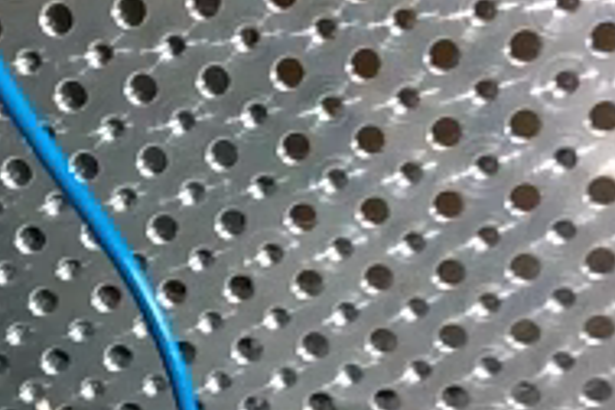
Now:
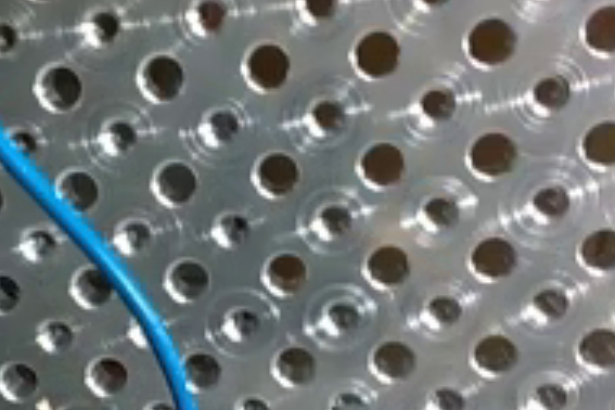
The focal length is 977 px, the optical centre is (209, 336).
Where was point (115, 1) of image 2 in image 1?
[184, 26]
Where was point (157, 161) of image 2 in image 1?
[212, 137]
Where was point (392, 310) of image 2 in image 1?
[378, 242]
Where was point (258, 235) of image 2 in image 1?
[283, 189]
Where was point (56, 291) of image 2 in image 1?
[138, 231]
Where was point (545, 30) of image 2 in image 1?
[482, 45]
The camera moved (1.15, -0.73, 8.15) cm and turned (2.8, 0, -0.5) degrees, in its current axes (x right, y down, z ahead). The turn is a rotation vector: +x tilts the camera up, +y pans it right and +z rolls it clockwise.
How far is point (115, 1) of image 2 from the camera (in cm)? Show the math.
In image 1: (184, 26)
Lens distortion: small
With the camera's turn undone = (184, 26) rotated by (-2.8, 0, 0.5) degrees = (187, 78)
Shift in y = 78 - 1 = 77 px
Pixels from centre = 78 - 336 = -258 px
Depth = (focal length * move down - pixels from centre * move ahead) / shift = (977 * (-0.73) - (-258) * 8.15) / 77 = (-713.21 - (-2102.7)) / 77 = 1389.49 / 77 = 18.0 cm
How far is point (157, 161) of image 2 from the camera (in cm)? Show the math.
In image 1: (212, 137)
Lens distortion: small
With the camera's turn undone = (212, 137) rotated by (-2.8, 0, 0.5) degrees = (213, 186)
Shift in x = 213 - 157 = 56 px
Pixels from centre = 213 - 209 = 4 px
Depth = (focal length * move right - pixels from centre * move ahead) / shift = (977 * 1.15 - 4 * 8.15) / 56 = (1123.55 - 32.6) / 56 = 1090.95 / 56 = 19.5 cm
